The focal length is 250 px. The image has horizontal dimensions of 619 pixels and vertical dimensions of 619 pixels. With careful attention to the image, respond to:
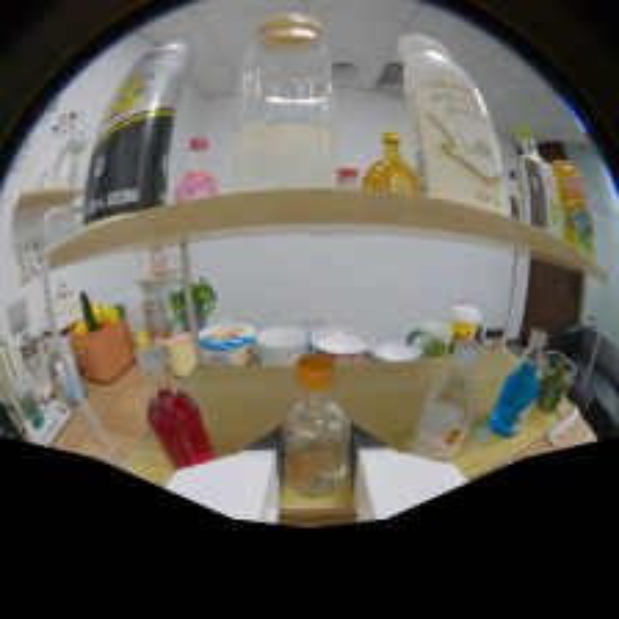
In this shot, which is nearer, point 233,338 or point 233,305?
point 233,338

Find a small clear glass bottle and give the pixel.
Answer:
(316,440)

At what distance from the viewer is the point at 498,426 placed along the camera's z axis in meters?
0.144

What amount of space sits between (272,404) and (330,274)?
5.784 ft

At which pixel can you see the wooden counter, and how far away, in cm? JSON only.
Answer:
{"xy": [241, 393], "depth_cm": 24.2}

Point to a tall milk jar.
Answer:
(283, 117)

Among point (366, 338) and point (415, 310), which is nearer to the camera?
point (366, 338)

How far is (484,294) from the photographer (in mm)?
2002

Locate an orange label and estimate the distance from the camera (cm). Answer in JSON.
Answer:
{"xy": [451, 437], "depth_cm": 11.9}

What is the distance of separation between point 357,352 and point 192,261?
1742 millimetres

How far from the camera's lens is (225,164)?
1641mm

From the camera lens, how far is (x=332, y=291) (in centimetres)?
197.5

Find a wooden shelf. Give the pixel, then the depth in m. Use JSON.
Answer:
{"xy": [319, 211], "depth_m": 0.067}

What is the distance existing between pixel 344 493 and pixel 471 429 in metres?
0.130

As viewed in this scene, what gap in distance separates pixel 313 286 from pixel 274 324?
0.471 m

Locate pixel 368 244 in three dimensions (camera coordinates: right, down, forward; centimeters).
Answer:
(47.8, -53.9, 186.1)

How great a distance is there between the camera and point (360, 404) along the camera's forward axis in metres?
0.222

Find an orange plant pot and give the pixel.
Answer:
[100,346]

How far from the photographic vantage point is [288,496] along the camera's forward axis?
0.409 feet

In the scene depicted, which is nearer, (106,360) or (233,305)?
(106,360)

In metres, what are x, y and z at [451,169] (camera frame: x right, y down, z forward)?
(0.063, -0.063, 0.079)

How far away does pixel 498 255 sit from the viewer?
1.883 meters

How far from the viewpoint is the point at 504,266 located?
1917 millimetres
